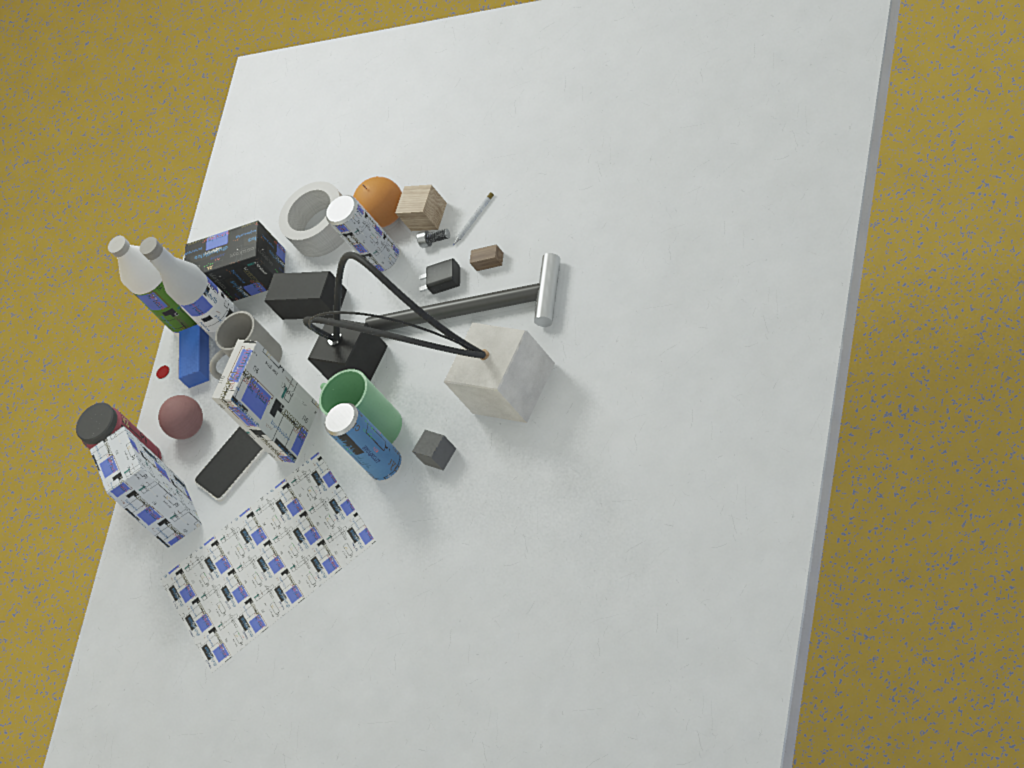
The spot at (739, 177) is at a depth of 4.39 m.
The estimated distance from the pen seen at (474, 217) to the charger seen at (441, 276) is 0.12 m.
The z-distance from the camera to the block seen at (193, 356) is 4.68 m.
In the real scene, the ball seen at (180, 417) and the block seen at (193, 356) are separated by 0.13 m, point to point.
The straight-line distance between the spot at (262, 344) and the spot at (124, 246) is 0.25 m.
Comparing the pen seen at (474, 217) with the spot at (47, 549), the nearer to the camera is the pen seen at (474, 217).
Measured from the camera, the charger seen at (441, 276) is 4.53 m away.
